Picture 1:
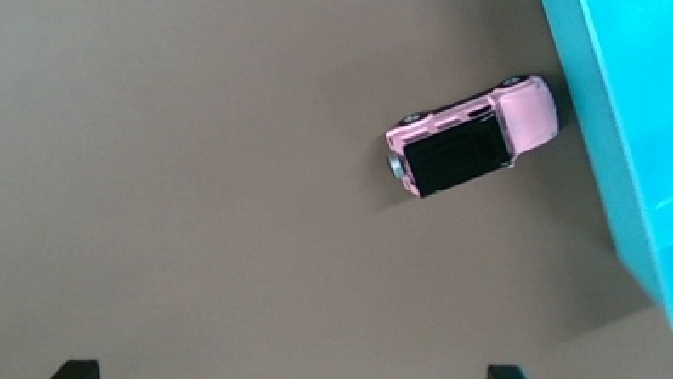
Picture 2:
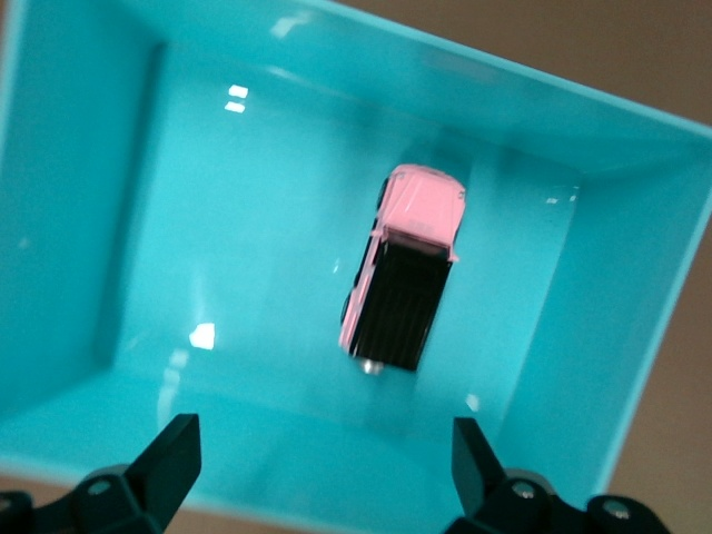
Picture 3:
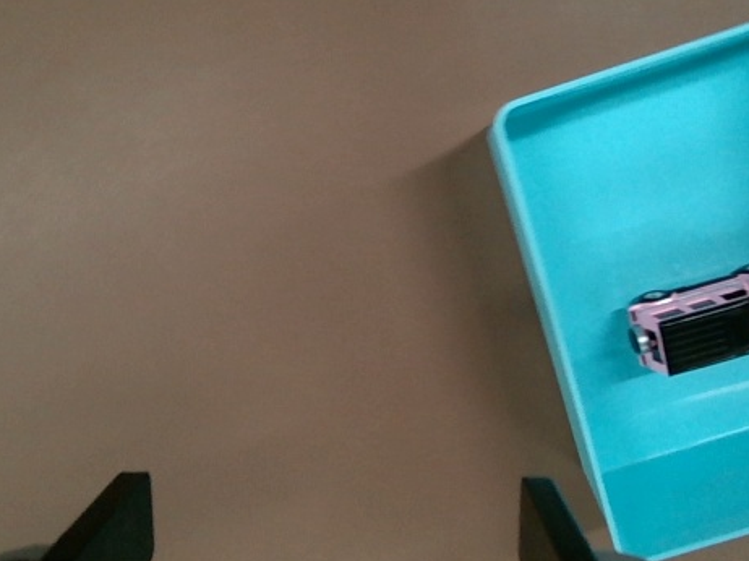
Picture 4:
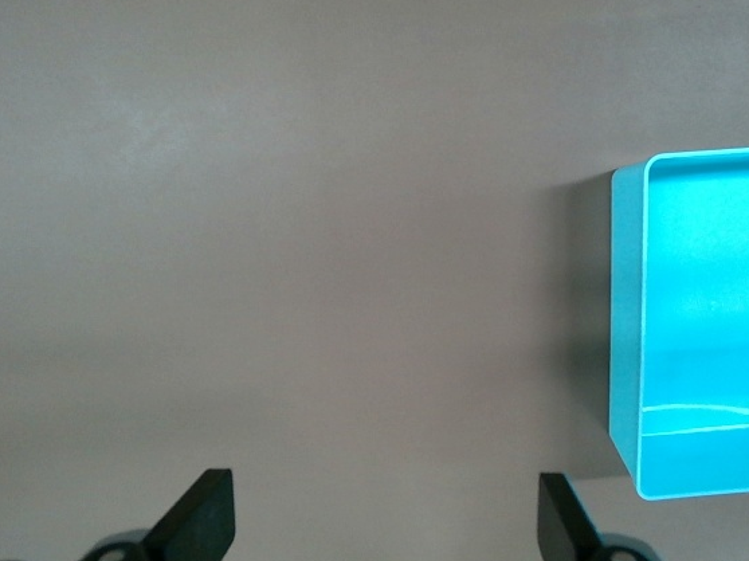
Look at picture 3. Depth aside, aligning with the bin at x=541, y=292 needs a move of 12 cm to the right and 1 cm up.
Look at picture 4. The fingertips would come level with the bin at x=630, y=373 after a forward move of 32 cm.
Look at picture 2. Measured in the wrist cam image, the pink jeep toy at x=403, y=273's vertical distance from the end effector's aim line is 5 cm up.
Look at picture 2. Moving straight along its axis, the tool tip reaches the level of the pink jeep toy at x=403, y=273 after 9 cm.
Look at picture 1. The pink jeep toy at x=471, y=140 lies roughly 33 cm from the fingertips.
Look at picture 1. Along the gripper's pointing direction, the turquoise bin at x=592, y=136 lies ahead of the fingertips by 33 cm.
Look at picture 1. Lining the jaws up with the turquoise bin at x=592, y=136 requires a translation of 20 cm to the right and 2 cm up.
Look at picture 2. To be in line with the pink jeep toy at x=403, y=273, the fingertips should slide 4 cm to the right.
